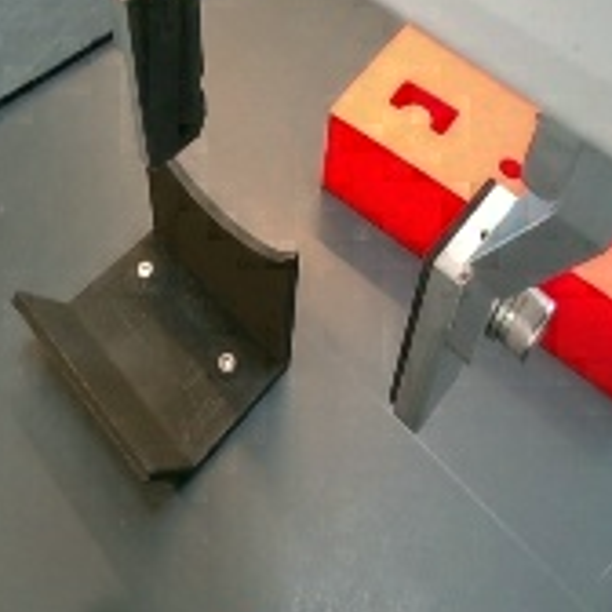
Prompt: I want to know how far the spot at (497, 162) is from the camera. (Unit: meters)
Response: 0.371

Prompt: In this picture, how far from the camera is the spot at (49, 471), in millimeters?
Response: 296

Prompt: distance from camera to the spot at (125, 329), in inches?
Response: 13.2

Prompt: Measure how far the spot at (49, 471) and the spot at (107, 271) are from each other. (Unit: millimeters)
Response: 105

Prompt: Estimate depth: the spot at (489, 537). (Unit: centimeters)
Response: 30.3

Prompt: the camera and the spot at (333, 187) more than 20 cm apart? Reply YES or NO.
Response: YES.

